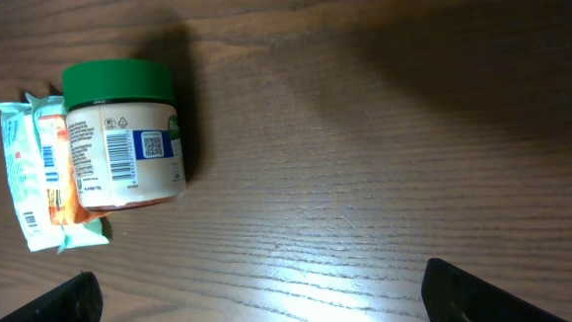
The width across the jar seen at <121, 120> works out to 6 centimetres.
